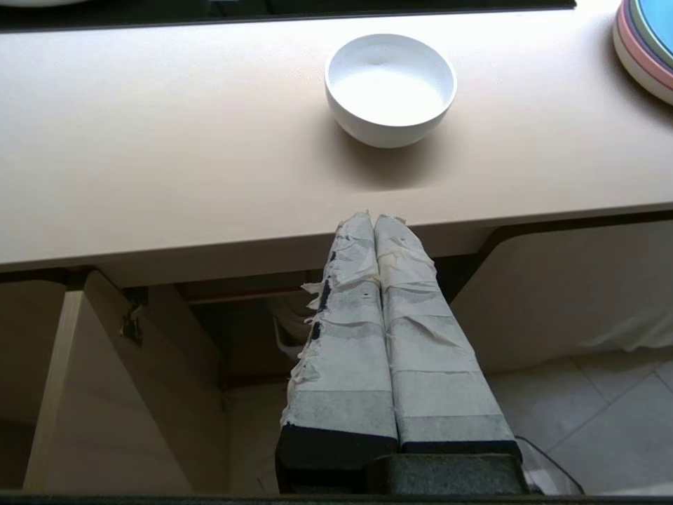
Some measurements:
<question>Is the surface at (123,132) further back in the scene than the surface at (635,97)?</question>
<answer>No</answer>
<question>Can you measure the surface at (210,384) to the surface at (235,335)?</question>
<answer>Approximately 7.0 inches</answer>
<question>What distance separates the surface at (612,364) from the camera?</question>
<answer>Approximately 49.3 inches</answer>
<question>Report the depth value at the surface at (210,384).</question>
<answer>Approximately 37.6 inches</answer>
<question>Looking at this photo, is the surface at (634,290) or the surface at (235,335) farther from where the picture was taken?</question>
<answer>The surface at (235,335)</answer>
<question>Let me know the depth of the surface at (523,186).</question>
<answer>Approximately 16.4 inches</answer>
